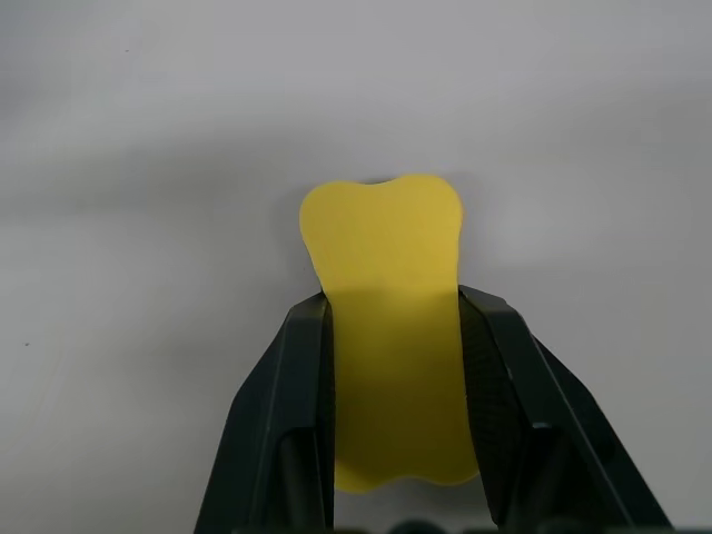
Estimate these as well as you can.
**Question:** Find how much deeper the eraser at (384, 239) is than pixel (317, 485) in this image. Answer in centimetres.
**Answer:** by 2.9 centimeters

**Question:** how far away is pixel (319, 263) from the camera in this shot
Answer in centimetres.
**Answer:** Depth: 9.2 centimeters.

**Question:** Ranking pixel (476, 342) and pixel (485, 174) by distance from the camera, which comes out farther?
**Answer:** It would be pixel (485, 174).

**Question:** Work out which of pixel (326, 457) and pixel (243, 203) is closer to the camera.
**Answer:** Pixel (326, 457) is closest.

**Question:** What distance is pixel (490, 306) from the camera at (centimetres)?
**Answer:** 8.0 centimeters.

